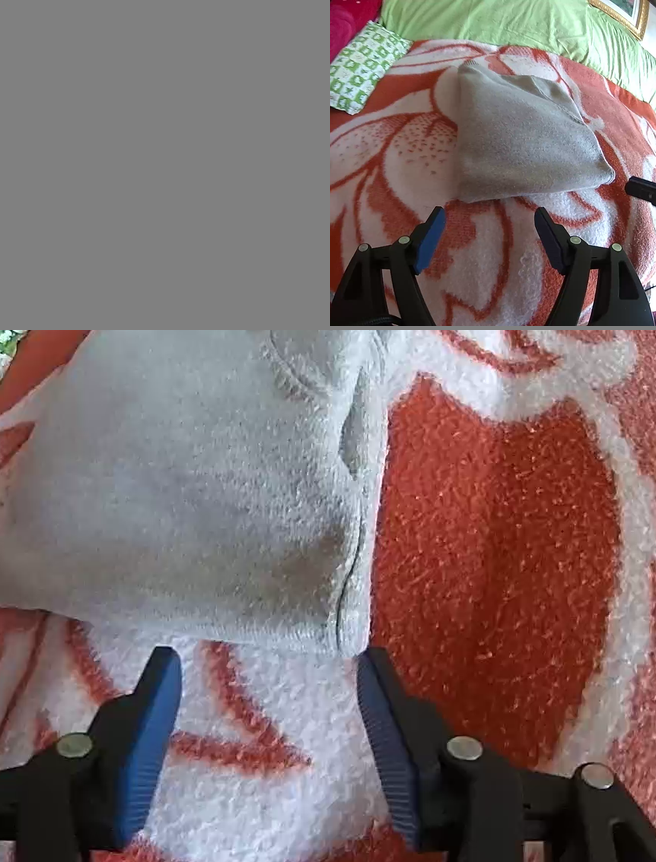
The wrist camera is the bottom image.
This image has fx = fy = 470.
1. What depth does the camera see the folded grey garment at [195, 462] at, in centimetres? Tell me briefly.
Measured from the camera, the folded grey garment at [195, 462] is 18.7cm away.
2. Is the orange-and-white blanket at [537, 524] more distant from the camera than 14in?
No.
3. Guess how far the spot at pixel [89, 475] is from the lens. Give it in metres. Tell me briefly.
Along the camera's viewing axis, the spot at pixel [89, 475] is 0.203m out.
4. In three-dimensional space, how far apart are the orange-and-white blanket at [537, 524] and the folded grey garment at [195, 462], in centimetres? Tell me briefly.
distance from the orange-and-white blanket at [537, 524] to the folded grey garment at [195, 462] is roughly 14.9cm
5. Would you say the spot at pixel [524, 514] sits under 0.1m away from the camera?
No.
